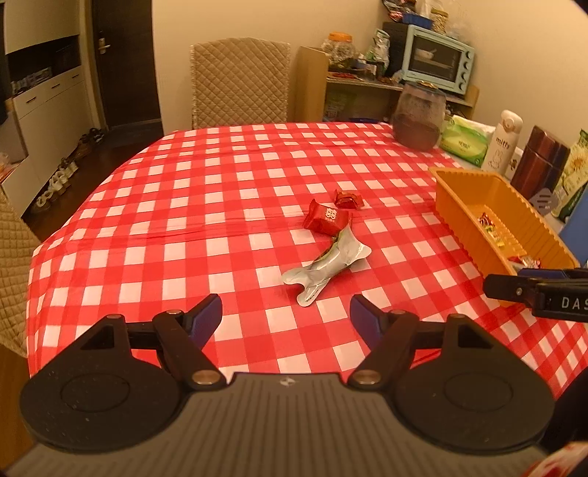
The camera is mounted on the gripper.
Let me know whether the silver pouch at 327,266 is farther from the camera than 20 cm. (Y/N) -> Y
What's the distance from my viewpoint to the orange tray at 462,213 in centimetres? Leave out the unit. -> 33.6
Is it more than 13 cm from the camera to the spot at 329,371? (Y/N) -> Y
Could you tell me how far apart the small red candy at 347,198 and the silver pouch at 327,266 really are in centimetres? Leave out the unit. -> 14.6
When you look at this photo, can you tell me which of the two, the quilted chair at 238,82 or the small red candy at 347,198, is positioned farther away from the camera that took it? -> quilted chair
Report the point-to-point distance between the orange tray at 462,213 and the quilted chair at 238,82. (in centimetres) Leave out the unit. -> 104.3
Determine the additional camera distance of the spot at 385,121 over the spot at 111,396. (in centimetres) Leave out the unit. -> 143.3
